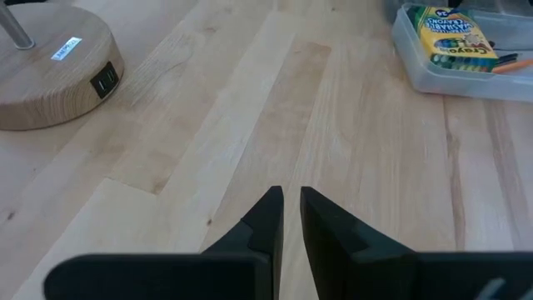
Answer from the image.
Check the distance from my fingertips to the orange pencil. 16.0 inches
